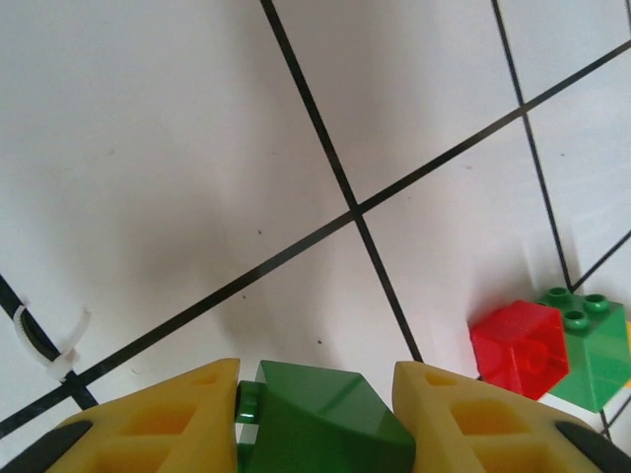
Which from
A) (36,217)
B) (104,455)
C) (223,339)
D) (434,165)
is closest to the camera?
(104,455)

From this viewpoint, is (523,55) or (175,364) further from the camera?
(523,55)

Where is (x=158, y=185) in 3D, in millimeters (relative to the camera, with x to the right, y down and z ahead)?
(-44, -15, 109)

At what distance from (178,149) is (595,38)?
0.697 ft

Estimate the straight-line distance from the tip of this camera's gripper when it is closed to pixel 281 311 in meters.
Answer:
0.039

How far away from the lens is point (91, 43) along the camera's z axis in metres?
0.099

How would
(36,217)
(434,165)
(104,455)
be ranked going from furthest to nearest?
(434,165)
(36,217)
(104,455)

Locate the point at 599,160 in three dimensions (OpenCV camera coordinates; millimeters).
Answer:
(153, -42, 206)

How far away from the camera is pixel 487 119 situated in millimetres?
166

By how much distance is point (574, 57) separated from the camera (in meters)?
0.189

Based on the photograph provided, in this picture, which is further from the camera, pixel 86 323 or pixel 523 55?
pixel 523 55

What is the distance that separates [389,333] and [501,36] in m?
0.134

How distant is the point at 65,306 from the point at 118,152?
0.043m

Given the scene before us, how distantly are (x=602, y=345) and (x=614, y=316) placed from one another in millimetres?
14

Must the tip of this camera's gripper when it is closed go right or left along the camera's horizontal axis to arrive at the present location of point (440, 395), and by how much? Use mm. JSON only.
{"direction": "right", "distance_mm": 22}

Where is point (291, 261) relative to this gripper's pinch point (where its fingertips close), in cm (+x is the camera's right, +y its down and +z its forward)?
(-0.9, -2.7, 3.6)

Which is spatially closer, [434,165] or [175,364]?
[175,364]

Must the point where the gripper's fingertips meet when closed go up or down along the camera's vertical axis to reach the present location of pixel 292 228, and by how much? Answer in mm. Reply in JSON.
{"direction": "up", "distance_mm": 38}

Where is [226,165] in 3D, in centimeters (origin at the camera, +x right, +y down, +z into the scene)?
(-2.6, -2.2, 11.7)

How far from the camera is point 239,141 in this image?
0.119 m

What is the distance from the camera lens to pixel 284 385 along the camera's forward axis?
8.7 cm

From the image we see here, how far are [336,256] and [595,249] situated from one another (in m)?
0.163

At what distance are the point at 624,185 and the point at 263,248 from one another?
216 millimetres

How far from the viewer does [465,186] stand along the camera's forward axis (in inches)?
6.41

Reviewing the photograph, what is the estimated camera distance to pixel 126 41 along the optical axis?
0.103m

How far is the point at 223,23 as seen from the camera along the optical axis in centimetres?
11.3

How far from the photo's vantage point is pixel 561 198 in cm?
19.3
